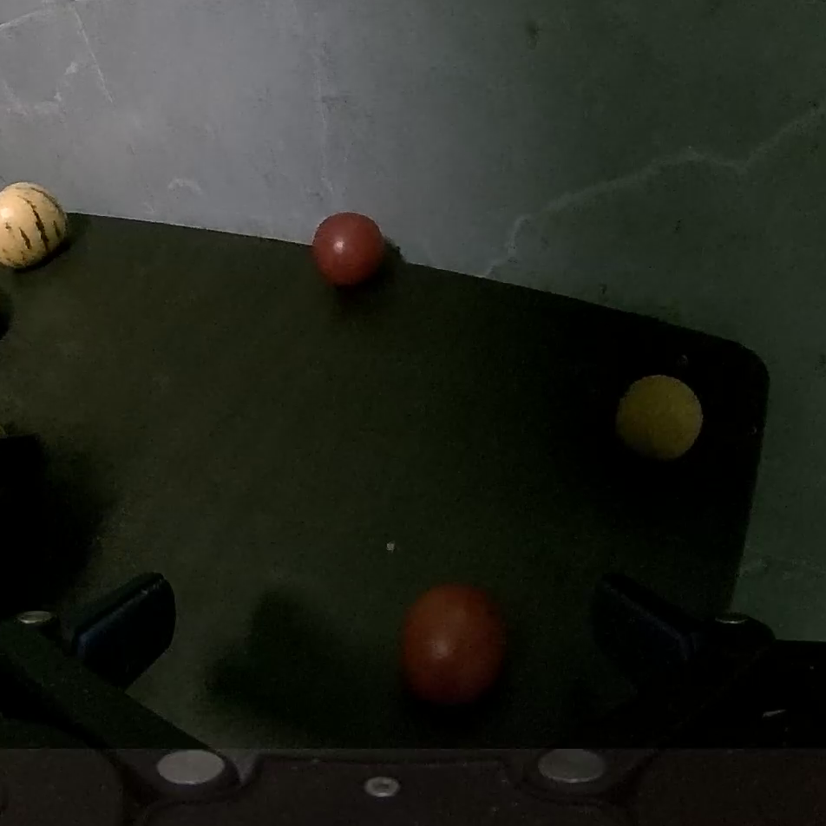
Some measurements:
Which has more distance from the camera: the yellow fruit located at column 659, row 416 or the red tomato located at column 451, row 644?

The yellow fruit.

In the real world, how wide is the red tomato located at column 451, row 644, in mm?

26 millimetres.

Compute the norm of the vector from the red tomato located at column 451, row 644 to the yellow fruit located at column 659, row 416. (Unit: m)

0.095 metres.

